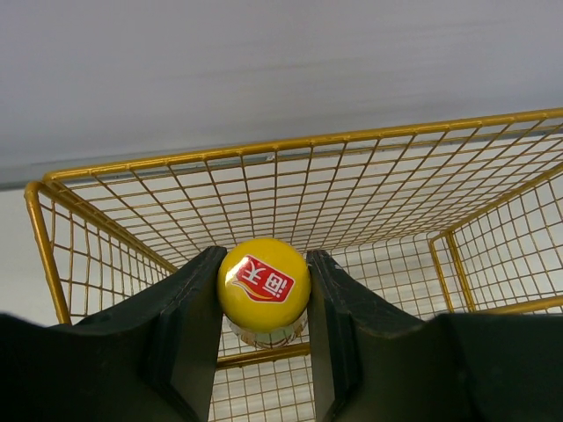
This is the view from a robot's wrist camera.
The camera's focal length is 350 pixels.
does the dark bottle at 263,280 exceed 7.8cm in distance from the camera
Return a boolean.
true
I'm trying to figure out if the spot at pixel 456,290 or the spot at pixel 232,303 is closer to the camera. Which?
spot at pixel 232,303
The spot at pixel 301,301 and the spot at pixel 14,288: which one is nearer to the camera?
spot at pixel 301,301
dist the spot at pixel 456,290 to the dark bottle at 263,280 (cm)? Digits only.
29.3
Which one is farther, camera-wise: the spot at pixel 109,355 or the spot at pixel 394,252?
spot at pixel 394,252
